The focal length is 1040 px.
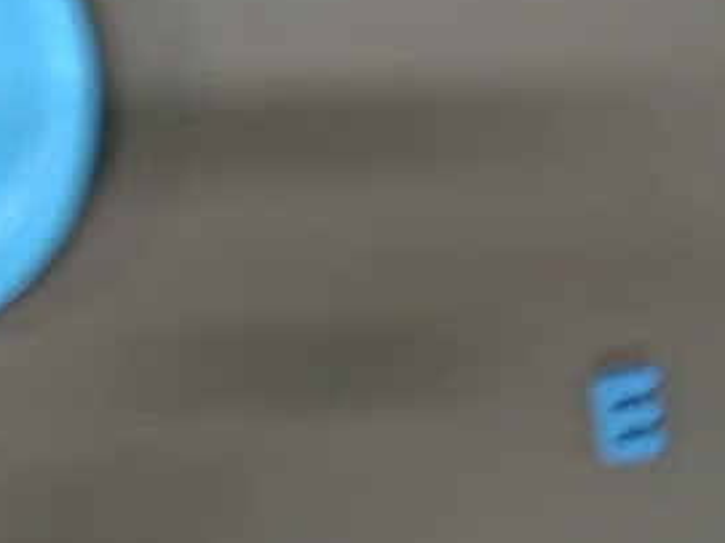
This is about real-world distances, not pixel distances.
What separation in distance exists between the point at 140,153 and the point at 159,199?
1.8cm

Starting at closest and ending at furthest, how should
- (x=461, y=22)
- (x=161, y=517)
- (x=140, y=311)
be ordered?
(x=461, y=22) < (x=140, y=311) < (x=161, y=517)

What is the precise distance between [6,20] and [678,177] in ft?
0.791

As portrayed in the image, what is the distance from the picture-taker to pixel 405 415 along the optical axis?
0.402 metres

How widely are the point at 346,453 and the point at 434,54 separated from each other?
0.156m

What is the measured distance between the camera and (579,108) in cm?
36.8

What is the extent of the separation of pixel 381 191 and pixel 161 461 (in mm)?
136

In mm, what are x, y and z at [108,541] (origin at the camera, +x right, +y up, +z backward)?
(-101, -107, -412)

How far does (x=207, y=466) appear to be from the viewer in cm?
40.4

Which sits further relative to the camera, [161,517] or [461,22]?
[161,517]

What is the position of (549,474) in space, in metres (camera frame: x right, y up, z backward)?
(0.073, -0.079, -0.414)

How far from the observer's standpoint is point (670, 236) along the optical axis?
1.263ft

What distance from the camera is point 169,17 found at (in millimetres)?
349

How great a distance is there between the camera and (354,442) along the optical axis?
0.404 meters

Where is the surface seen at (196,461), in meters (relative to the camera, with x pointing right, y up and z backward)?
(-0.065, -0.073, -0.403)

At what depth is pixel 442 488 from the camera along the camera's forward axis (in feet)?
1.356

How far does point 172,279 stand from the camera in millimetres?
379

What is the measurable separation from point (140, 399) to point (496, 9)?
0.194 metres

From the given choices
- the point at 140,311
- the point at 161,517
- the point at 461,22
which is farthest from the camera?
the point at 161,517

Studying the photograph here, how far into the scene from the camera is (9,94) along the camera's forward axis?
1.136ft

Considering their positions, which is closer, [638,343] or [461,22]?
[461,22]

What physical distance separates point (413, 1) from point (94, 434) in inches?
7.92

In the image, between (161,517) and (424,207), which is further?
(161,517)
